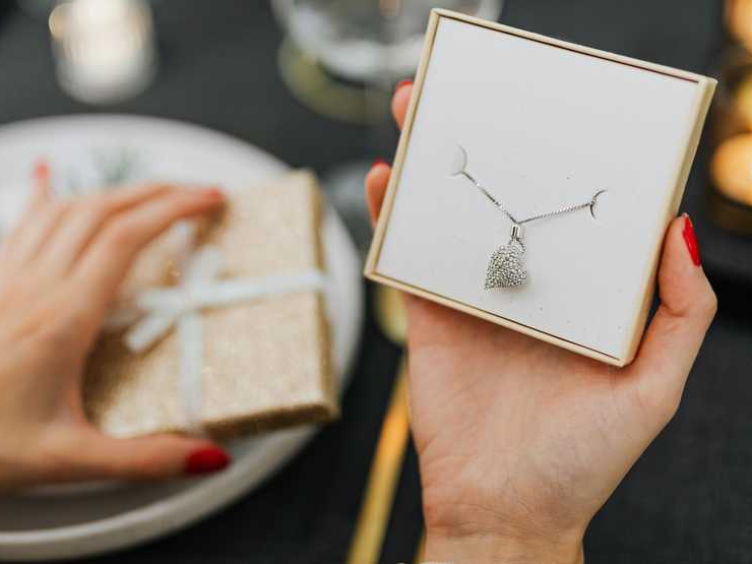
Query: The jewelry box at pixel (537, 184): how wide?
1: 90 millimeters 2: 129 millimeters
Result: 1: 90 millimeters
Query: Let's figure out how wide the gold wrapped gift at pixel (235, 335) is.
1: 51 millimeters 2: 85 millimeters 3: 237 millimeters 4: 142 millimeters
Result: 2: 85 millimeters
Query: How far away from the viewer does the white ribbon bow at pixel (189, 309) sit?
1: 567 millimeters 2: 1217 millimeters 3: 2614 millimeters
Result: 1: 567 millimeters
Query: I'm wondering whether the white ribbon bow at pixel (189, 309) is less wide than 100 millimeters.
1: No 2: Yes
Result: 2: Yes
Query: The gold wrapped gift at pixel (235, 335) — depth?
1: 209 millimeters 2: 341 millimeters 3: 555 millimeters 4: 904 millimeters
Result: 3: 555 millimeters
